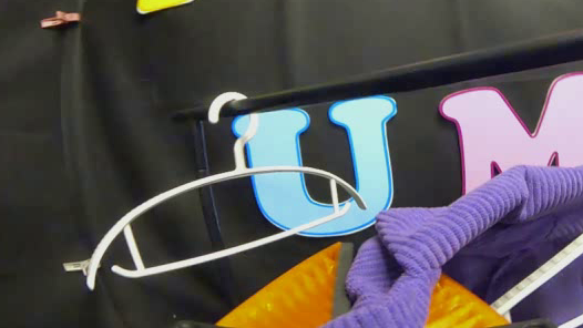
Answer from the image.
- how far away is the black rail at column 540, row 51 from the point at column 508, row 258
(in cm)
- I get 12.7 centimeters.
- What's the camera's distance to the black rail at column 540, row 51? (in cm)
- Roughly 14.4 centimeters.
- between the point at column 299, row 142 and the point at column 93, row 7 which is further from camera
- The point at column 93, row 7 is the more distant one.
- Work out whether the point at column 276, row 327 or the point at column 551, row 118 is the more distant one.
- It would be the point at column 551, row 118.
- Taking the point at column 508, row 258 as the reference, how far behind it is the point at column 160, row 170 in depth? (in cm)
- It's 63.9 centimeters deeper.
- How far do you reckon the point at column 551, row 118 is from the point at column 93, row 7? (in cm)
- They're about 118.8 centimeters apart.
